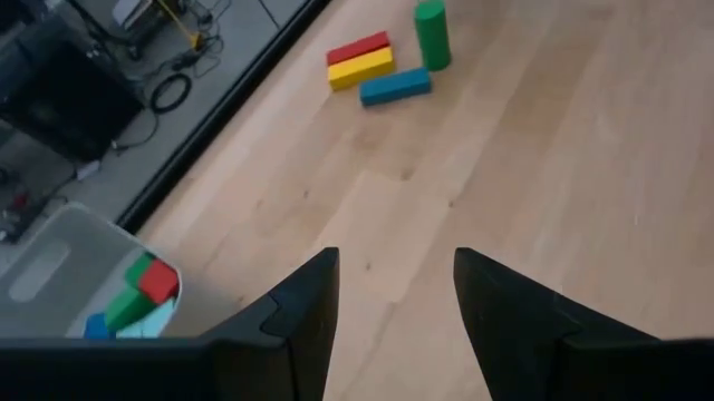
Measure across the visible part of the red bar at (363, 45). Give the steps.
Actual span ≈ 7.3 cm
Endpoints: (327, 58), (387, 38)
Span in the image = sqrt((387 - 327)^2 + (58 - 38)^2) = 63 px
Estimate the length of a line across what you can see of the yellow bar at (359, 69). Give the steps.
Actual span ≈ 7.3 cm
Endpoints: (329, 79), (393, 58)
Span in the image = sqrt((393 - 329)^2 + (79 - 58)^2) = 67 px
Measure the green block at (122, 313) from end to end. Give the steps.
Actual span ≈ 4.0 cm
Endpoints: (109, 328), (142, 294)
Span in the image = sqrt((142 - 109)^2 + (328 - 294)^2) = 47 px
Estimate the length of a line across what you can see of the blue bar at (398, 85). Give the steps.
Actual span ≈ 7.2 cm
Endpoints: (360, 95), (430, 78)
Span in the image = sqrt((430 - 360)^2 + (95 - 78)^2) = 72 px
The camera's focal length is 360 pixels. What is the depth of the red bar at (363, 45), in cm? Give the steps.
Depth = focal length * actual span / span in the image = 360 * 7.3 / 63 = 41.7 cm
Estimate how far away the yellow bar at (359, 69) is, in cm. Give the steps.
Depth = focal length * actual span / span in the image = 360 * 7.3 / 67 = 39.2 cm
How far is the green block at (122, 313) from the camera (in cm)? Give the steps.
Depth = focal length * actual span / span in the image = 360 * 4.0 / 47 = 30.6 cm
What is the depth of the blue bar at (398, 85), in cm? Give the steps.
Depth = focal length * actual span / span in the image = 360 * 7.2 / 72 = 36.0 cm
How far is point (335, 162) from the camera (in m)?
0.359
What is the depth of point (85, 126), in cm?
206.5
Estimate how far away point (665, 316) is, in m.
0.215
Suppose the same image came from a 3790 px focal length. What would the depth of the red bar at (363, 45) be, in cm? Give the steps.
Depth = focal length * actual span / span in the image = 3790 * 7.3 / 63 = 439.2 cm
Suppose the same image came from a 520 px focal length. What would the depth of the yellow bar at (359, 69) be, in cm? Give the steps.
Depth = focal length * actual span / span in the image = 520 * 7.3 / 67 = 56.7 cm
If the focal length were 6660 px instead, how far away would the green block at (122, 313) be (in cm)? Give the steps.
Depth = focal length * actual span / span in the image = 6660 * 4.0 / 47 = 566.8 cm
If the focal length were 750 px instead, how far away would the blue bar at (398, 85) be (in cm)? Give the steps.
Depth = focal length * actual span / span in the image = 750 * 7.2 / 72 = 75.0 cm
